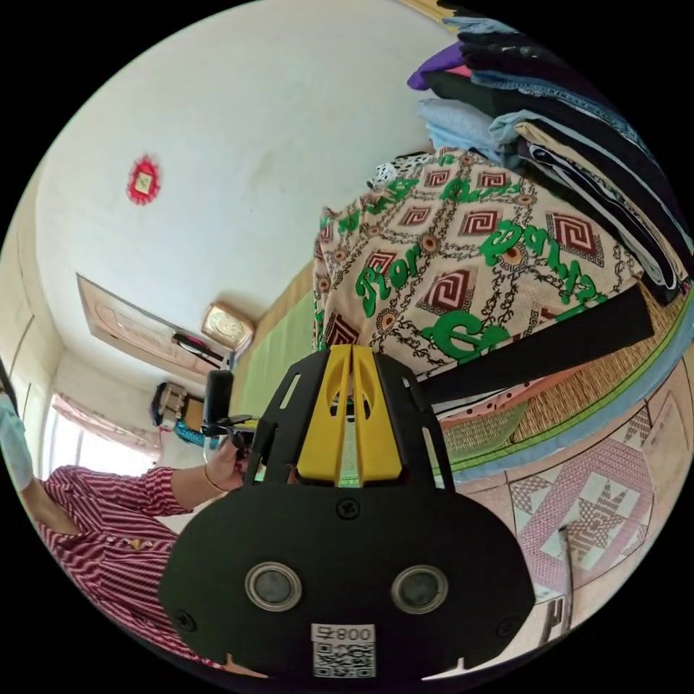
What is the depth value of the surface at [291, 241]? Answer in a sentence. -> Measured from the camera, the surface at [291, 241] is 1.102 m away.
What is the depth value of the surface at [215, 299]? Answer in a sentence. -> Measured from the camera, the surface at [215, 299] is 1.342 m away.
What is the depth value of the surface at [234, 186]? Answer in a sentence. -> Measured from the camera, the surface at [234, 186] is 0.775 m away.
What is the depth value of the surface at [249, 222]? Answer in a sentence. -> Measured from the camera, the surface at [249, 222] is 0.965 m away.
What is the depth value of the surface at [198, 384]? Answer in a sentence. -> Measured from the camera, the surface at [198, 384] is 2.356 m away.
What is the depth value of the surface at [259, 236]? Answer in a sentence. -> Measured from the camera, the surface at [259, 236] is 1.041 m away.
